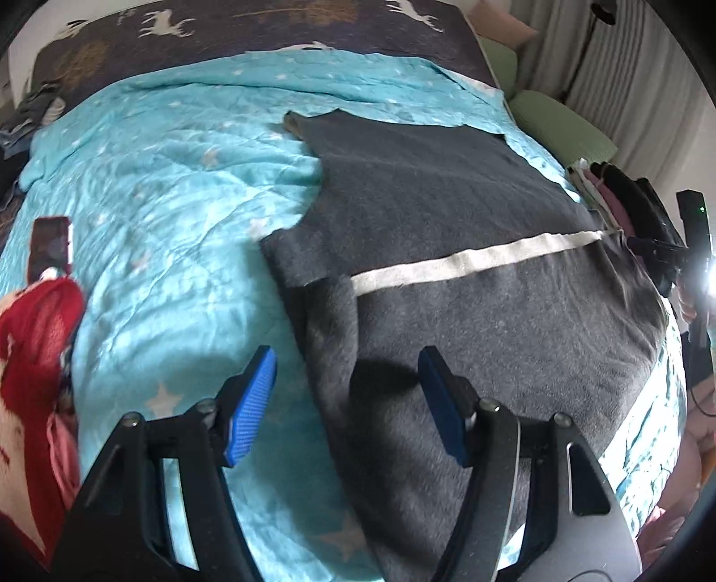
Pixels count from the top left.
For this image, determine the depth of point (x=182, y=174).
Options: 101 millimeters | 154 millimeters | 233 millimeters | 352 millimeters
233 millimeters

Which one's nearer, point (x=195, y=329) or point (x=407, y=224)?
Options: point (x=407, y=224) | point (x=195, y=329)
point (x=195, y=329)

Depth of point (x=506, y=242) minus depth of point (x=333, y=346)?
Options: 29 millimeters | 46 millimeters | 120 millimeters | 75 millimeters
75 millimeters

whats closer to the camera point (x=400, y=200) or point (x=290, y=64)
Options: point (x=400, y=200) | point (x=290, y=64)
point (x=400, y=200)

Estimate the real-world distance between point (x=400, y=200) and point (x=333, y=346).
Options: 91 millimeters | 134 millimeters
134 millimeters

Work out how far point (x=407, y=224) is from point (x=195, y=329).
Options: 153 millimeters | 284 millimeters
153 millimeters

